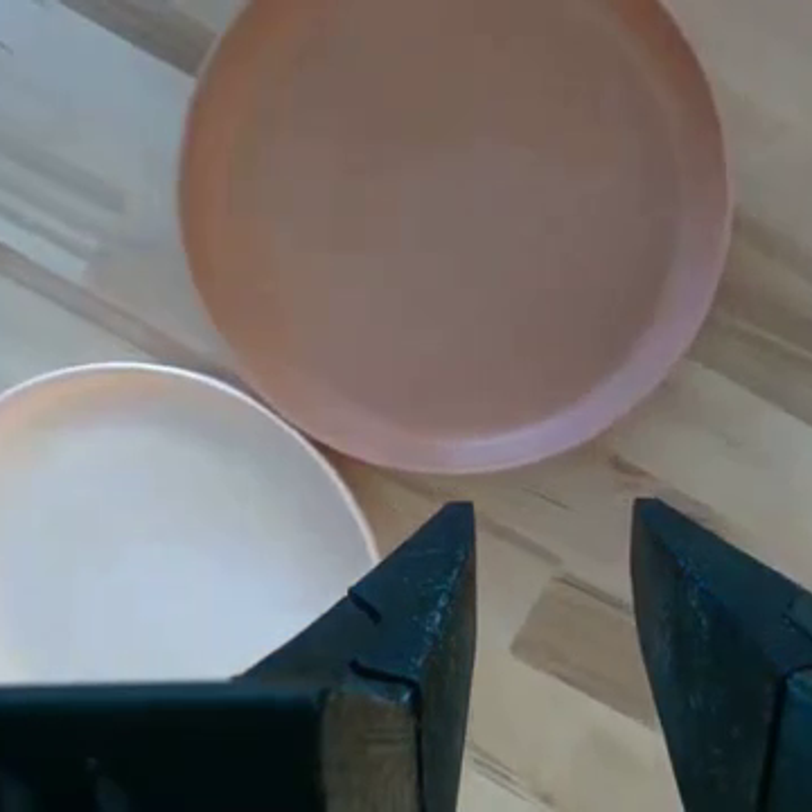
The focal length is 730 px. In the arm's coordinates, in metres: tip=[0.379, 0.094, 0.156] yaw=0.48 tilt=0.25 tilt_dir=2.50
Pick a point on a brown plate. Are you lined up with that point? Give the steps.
Brown plate: at (456, 226)
Where the gripper would land: (562, 396)
Error right in the image ≈ -0.040 m
Error up in the image ≈ 0.062 m
Image right, in the arm's axes = (cos(yaw), sin(yaw)) = (cos(0.48), sin(0.48)) = (0.887, 0.462)
Image up, in the arm's axes = (-sin(yaw), cos(yaw)) = (-0.462, 0.887)
Move = error right * image right + error up * image up = -0.040 * (0.887, 0.462) + 0.062 * (-0.462, 0.887) = (-0.064, 0.037) m
Goal = tip + move = (0.379, 0.094) + (-0.064, 0.037) = (0.315, 0.131) m
Length of the move = sqrt((-0.064)^2 + 0.037^2) = 0.074 m
Lined up (within 0.02 m)? 0.074 >= 0.02, so no
